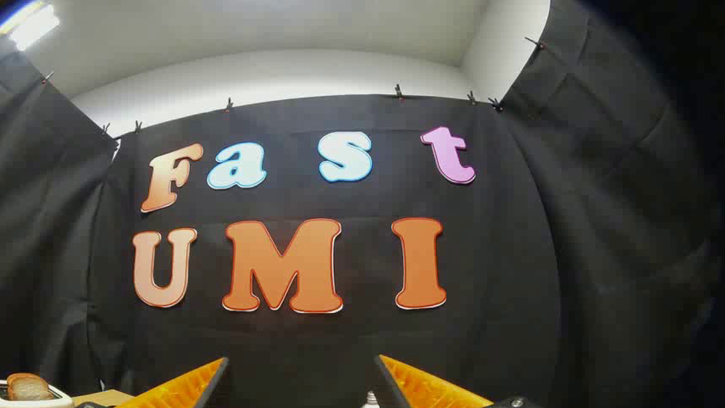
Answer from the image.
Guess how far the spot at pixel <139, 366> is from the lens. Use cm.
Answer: 61.2 cm
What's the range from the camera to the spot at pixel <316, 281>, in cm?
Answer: 77.8 cm
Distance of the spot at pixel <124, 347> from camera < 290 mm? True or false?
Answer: False
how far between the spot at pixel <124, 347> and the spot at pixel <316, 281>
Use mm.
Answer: 879 mm
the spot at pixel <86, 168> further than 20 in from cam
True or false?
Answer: True
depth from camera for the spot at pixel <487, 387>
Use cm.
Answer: 63.2 cm
